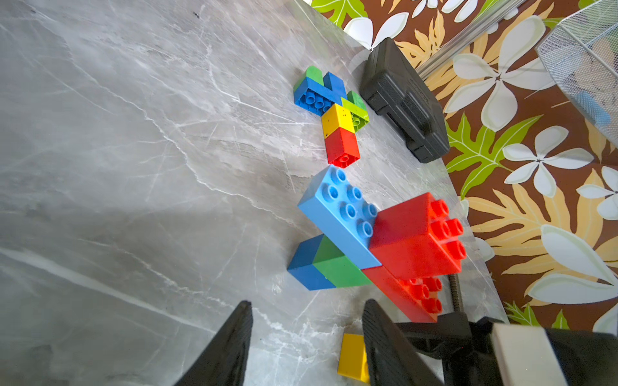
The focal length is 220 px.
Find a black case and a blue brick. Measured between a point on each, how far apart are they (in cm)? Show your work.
Black case: pixel (396, 93), depth ≈ 41.2 cm
Blue brick: pixel (333, 204), depth ≈ 13.1 cm
Offset in the image plane ≈ 23.8 cm
Depth offset = 41.2 - 13.1 = 28.1 cm
Distance = √(offset in the image plane² + depth offset²) = √(23.8² + 28.1²) = 36.8 cm
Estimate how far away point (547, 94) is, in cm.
51.1
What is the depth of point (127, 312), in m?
0.130
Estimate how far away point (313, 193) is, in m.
0.128
